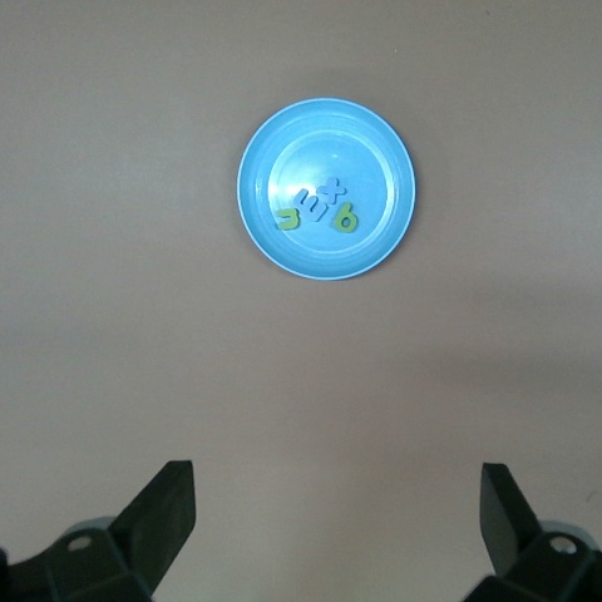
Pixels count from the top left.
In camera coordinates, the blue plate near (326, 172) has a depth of 56 cm.
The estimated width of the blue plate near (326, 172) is 20 cm.
